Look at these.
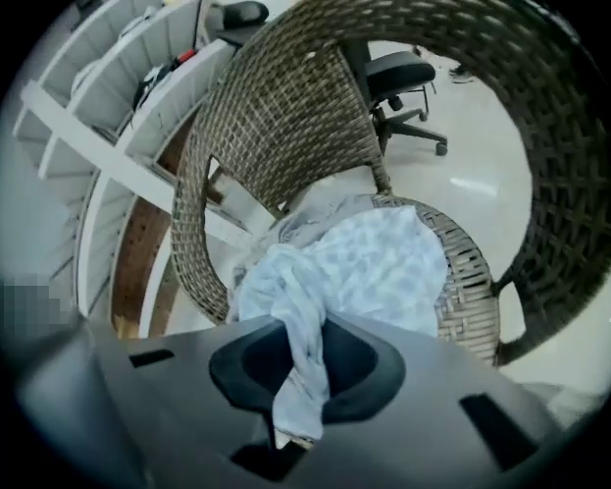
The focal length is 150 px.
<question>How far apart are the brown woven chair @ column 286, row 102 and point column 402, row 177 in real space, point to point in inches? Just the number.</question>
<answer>26.9</answer>
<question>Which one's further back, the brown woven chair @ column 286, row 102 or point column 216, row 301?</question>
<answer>point column 216, row 301</answer>
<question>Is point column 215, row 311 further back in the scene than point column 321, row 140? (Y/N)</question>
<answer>Y.</answer>
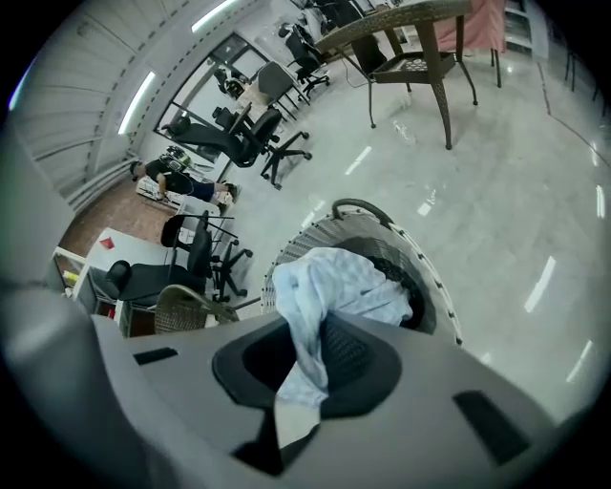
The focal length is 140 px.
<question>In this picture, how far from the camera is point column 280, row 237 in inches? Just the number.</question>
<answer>42.1</answer>
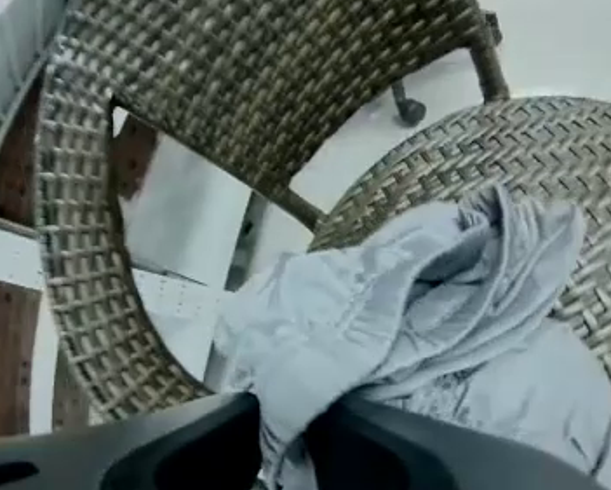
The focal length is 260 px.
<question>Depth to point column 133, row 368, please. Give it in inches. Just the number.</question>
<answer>6.9</answer>
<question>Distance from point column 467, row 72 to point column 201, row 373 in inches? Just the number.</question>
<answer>47.5</answer>
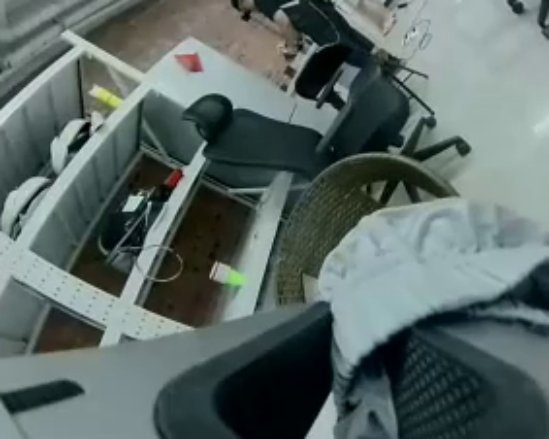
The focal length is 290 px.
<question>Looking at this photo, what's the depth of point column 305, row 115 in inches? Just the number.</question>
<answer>72.5</answer>
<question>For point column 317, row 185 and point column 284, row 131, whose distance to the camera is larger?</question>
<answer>point column 284, row 131</answer>
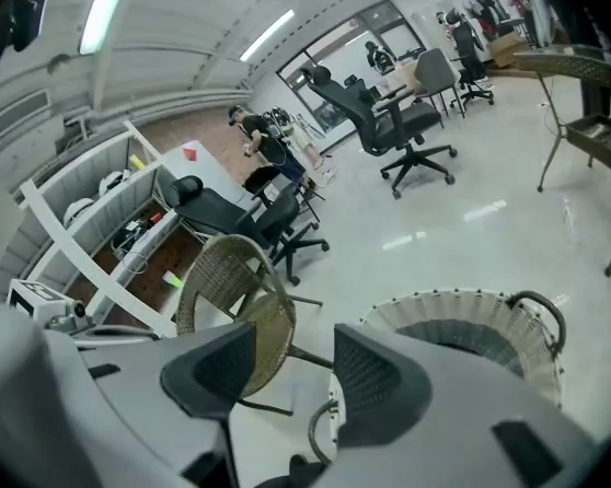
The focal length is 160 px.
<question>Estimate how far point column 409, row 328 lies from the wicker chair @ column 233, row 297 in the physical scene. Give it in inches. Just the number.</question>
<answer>27.0</answer>
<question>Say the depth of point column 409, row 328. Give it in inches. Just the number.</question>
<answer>14.6</answer>
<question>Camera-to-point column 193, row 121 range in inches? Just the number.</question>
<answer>82.9</answer>
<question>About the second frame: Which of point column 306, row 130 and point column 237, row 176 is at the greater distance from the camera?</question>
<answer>point column 237, row 176</answer>
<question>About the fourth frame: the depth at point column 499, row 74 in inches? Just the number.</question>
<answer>39.5</answer>
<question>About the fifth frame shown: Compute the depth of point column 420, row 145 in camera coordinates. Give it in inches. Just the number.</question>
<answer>53.6</answer>
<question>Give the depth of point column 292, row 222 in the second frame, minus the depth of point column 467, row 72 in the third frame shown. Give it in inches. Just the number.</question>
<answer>16.1</answer>
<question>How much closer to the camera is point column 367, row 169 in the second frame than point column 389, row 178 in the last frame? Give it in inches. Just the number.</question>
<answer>25.3</answer>
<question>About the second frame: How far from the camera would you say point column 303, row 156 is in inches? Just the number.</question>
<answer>44.0</answer>
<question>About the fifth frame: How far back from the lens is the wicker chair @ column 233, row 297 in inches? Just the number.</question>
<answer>27.5</answer>
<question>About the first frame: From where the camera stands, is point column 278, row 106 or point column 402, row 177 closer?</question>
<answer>point column 278, row 106</answer>
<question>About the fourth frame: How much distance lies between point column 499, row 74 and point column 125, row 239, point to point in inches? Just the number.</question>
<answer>73.3</answer>
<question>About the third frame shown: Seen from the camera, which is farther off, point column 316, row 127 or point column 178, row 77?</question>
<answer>point column 316, row 127</answer>
